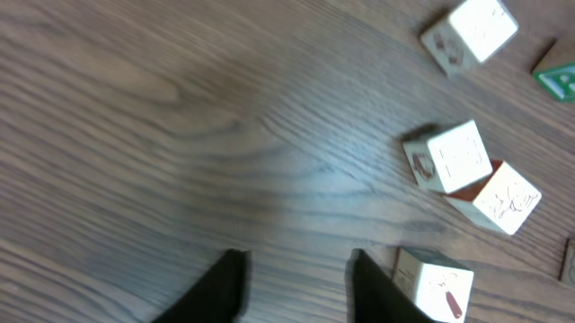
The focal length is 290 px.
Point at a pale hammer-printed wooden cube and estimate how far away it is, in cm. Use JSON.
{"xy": [446, 153], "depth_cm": 15.5}
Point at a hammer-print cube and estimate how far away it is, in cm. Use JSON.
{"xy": [496, 202], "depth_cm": 15.9}
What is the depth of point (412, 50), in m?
0.184
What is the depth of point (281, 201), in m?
0.180
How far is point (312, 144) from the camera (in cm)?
18.0
